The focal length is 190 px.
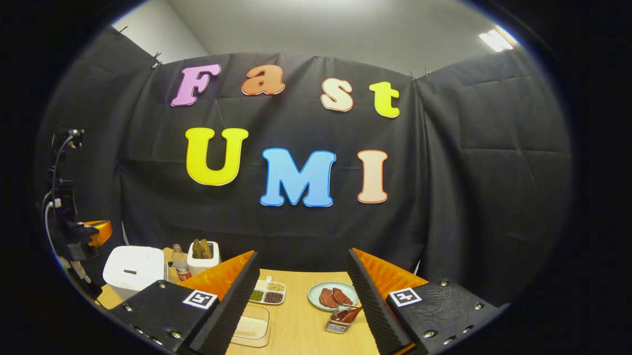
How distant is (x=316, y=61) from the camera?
2.901ft

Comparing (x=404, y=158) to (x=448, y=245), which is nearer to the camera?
(x=448, y=245)

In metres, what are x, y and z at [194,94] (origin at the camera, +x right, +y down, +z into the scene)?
(-0.651, -0.521, 0.722)

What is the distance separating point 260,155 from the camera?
81.5cm

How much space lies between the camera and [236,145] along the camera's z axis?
2.577ft

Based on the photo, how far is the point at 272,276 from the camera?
695 millimetres

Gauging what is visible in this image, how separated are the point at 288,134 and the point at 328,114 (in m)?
0.24

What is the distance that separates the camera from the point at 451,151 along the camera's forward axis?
29.61 inches

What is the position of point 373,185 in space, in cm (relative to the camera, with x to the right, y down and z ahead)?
(29.9, 4.8, 91.0)

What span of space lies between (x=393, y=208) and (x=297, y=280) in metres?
0.65

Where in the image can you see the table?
[301,332]

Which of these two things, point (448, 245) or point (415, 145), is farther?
point (415, 145)

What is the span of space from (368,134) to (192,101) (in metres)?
0.98

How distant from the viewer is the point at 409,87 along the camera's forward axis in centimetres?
98.4

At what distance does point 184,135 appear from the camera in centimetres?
71.7

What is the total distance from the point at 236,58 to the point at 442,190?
1.43 metres

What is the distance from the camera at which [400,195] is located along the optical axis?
0.93 metres

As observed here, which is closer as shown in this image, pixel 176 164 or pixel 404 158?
pixel 176 164
